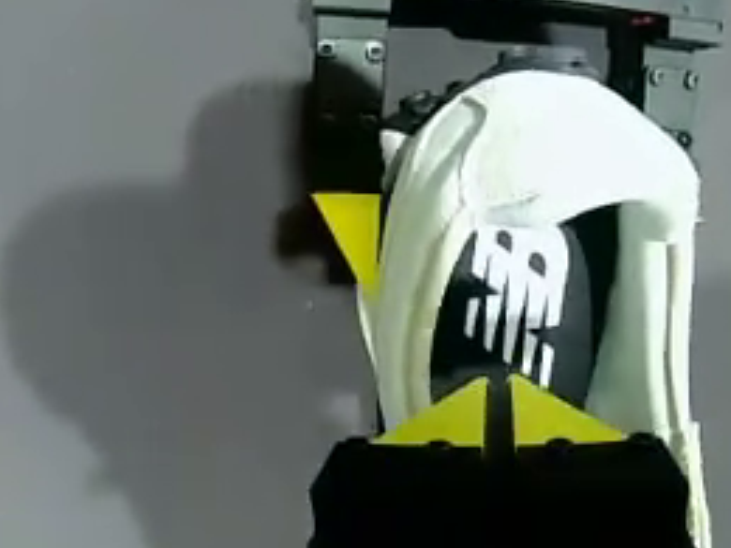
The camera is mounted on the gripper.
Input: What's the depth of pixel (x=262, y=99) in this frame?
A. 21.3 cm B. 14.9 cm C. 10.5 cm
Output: A.
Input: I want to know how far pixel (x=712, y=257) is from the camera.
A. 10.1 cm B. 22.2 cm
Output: B.
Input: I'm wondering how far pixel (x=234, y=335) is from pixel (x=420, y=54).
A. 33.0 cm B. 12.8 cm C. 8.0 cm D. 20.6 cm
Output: B.
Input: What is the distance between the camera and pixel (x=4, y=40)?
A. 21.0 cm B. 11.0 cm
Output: A.
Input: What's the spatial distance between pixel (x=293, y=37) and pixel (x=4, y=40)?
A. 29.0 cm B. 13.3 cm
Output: B.
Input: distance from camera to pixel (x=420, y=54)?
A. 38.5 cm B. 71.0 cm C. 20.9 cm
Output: C.
